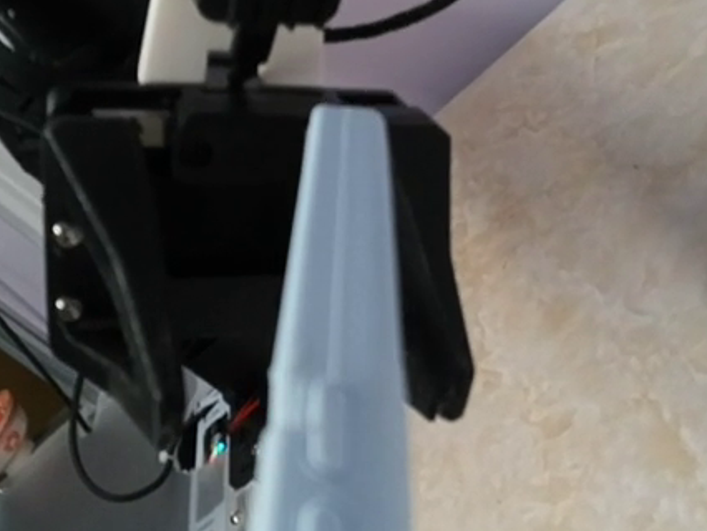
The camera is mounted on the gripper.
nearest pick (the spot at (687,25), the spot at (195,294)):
spot at (195,294)
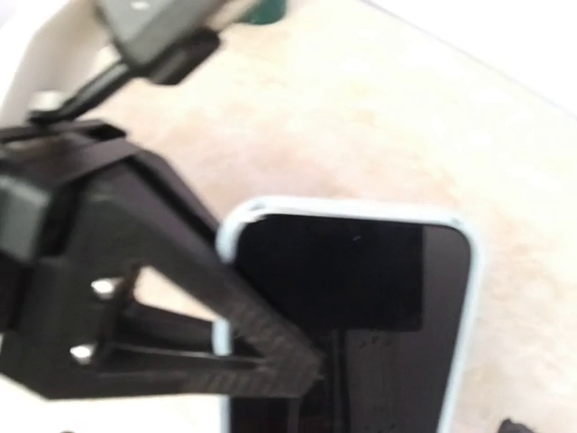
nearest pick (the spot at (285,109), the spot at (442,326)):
spot at (442,326)
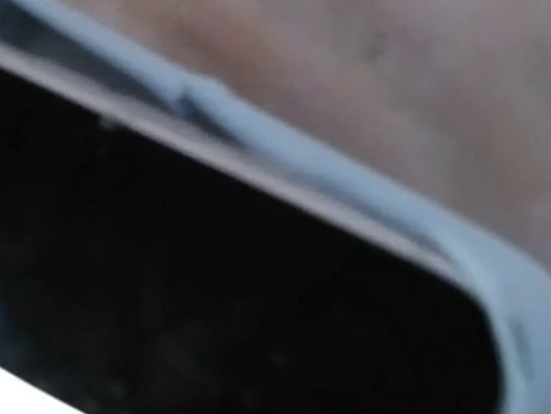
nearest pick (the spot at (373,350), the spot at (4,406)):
spot at (373,350)
